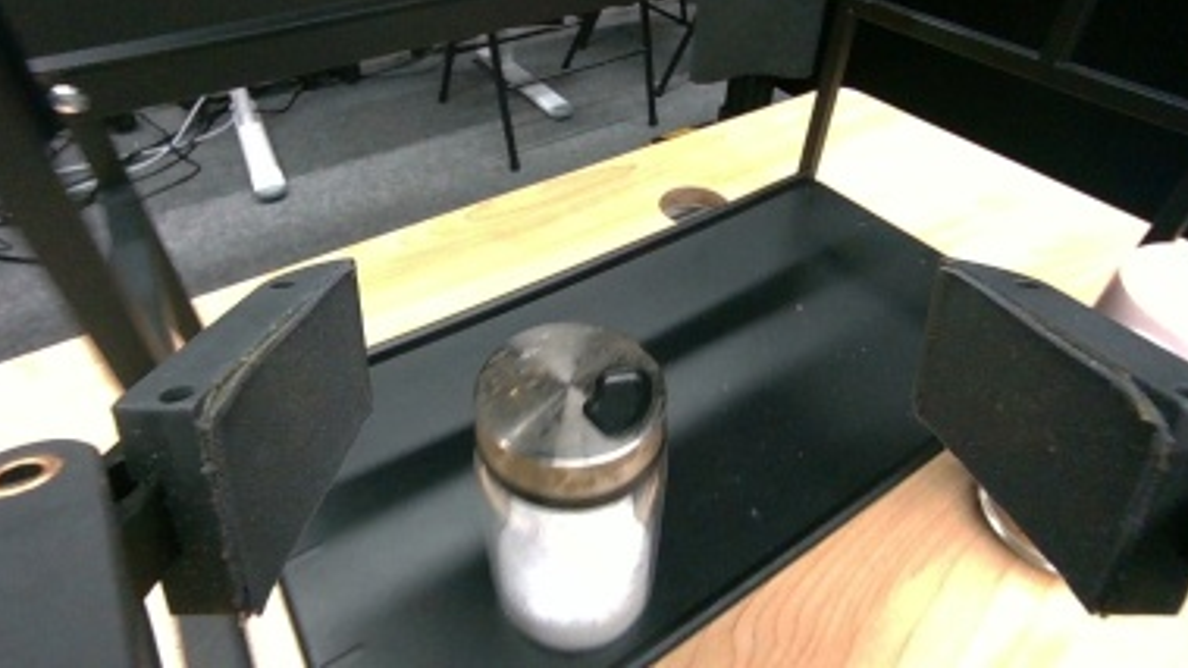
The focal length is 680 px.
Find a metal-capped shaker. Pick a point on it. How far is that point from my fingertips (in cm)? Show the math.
Where the fingertips would meet: pixel (649, 304), depth ≈ 11.2 cm
Metal-capped shaker: pixel (568, 393), depth ≈ 16.2 cm
Forward = object depth - fingertip depth = 16.2 - 11.2 = 5.0 cm
Right of the fingertips ≈ -1.5 cm
Down from the fingertips ≈ 2.2 cm
Straight-line distance = sqrt(forward^2 + right^2 + down^2) = sqrt(5.0^2 + (-1.5)^2 + 2.2^2) = 5.7 cm
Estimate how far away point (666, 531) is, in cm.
25.0
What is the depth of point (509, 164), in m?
1.818
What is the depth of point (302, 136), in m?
1.918
